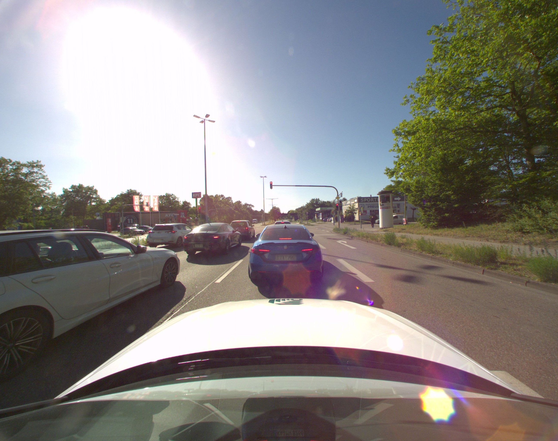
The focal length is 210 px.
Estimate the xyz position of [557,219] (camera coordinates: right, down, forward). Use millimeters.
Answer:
(11135, 15, 8454)

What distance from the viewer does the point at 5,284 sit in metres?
2.10

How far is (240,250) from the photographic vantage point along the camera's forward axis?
35.8 feet

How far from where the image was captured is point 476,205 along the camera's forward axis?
44.7 feet

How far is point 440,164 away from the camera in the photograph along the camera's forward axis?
13.9 meters

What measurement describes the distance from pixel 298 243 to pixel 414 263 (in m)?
4.95

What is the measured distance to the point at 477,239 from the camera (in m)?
10.6

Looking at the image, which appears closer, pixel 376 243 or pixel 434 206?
pixel 376 243

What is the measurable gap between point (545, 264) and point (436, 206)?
11220 mm

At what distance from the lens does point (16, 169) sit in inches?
791

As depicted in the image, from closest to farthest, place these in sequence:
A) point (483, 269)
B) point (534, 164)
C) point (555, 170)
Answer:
1. point (483, 269)
2. point (555, 170)
3. point (534, 164)

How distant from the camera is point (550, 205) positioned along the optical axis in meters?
8.71

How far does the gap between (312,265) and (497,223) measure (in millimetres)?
12881

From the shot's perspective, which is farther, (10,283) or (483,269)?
(483,269)

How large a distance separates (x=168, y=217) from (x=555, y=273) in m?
83.5

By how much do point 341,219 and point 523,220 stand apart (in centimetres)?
4611

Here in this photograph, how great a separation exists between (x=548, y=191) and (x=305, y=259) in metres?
12.0

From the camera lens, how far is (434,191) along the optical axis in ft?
47.4

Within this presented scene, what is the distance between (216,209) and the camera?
71.9 m

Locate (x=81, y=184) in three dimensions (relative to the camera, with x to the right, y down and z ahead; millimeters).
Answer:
(-76057, -12778, 78627)

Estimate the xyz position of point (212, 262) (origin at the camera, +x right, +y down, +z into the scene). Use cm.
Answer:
(-266, 160, 786)

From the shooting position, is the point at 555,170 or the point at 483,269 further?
the point at 555,170

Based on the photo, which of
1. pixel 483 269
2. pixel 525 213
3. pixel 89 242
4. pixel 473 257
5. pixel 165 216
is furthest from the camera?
pixel 165 216
